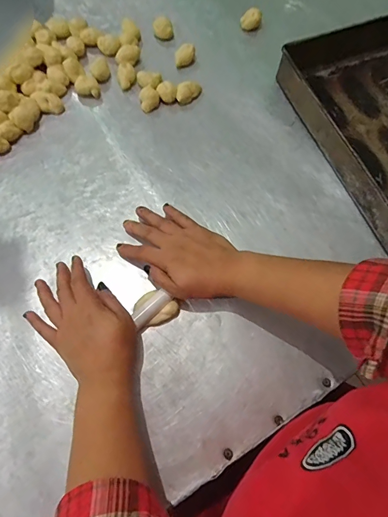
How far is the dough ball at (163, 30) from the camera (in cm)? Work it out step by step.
Endpoints: (163, 16), (163, 41)
Physical size ≈ 4.1 cm
Size in pixels = 41 - 16 = 25 px
Focal length ≈ 380 px
Depth = focal length · physical size / size in pixels = 380 · 4.1 / 25 = 62.3 cm
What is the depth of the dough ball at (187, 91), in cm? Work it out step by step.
Endpoints: (176, 91), (201, 91)
Physical size ≈ 3.9 cm
Size in pixels = 201 - 176 = 25 px
Depth = focal length · physical size / size in pixels = 380 · 3.9 / 25 = 59.3 cm
